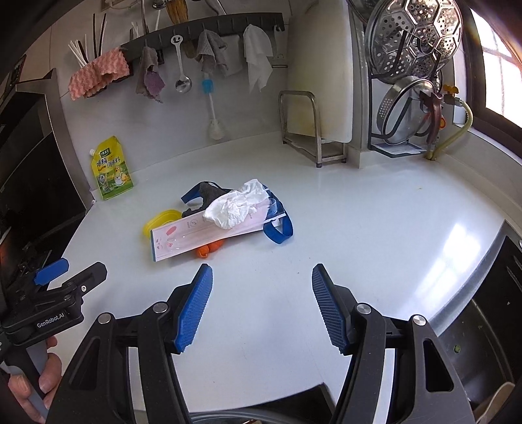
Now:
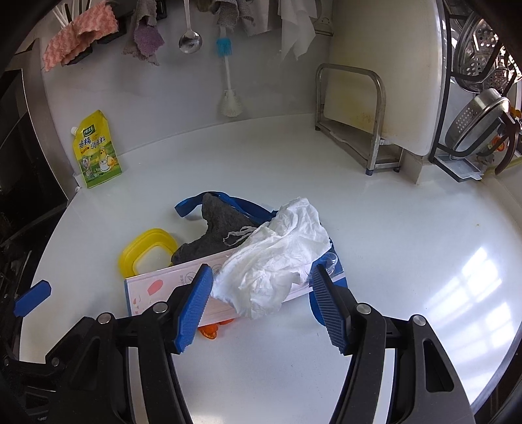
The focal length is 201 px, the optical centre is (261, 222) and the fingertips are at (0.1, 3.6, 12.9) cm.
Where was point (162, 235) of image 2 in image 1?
[174, 214]
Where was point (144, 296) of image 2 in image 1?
[163, 237]
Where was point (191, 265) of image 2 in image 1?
[194, 216]
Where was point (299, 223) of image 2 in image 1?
[251, 189]
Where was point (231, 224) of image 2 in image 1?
[216, 195]
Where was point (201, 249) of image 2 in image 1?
[200, 210]
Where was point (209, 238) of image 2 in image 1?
[204, 206]
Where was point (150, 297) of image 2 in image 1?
[167, 237]
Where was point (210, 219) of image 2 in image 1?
[205, 195]
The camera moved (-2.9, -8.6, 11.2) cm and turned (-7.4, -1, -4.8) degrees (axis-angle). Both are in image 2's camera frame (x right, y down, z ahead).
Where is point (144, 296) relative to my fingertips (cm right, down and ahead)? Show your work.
Same point in image 1: (163, 237)
Lens distortion: too large to triangulate
Estimated depth ≈ 14.0 cm
Right of the camera ≈ -9.9 cm
Down from the camera ≈ 6.3 cm
Offset = (right, down, depth) - fingertips = (-9.9, 6.3, 14.0) - (0.1, 3.6, 12.9) = (-10.0, 2.7, 1.1) cm
Between the fingers? no
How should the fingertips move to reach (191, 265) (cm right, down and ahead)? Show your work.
Same point in image 1: (194, 216)
Lens distortion: small
Without the rotation = (194, 216) rotated by (7.4, 1, 4.8) degrees = (199, 184)
Parallax in y = 184 - 265 = -81 px
Pixels from centre = 184 - 222 = -38 px
Depth = (focal length · move down - pixels from centre · move ahead) / parallax = (201 · (-8.6) - (-38) · 11.2) / (-81) = (-1728.6 - (-425.6)) / (-81) = -1303 / (-81) = 16.1 cm
Right of the camera ≈ -6.0 cm
Down from the camera ≈ 3.7 cm
Offset = (right, down, depth) - fingertips = (-6.0, 3.7, 16.1) - (0.1, 3.6, 12.9) = (-6.1, 0.1, 3.2) cm
Between the fingers? no
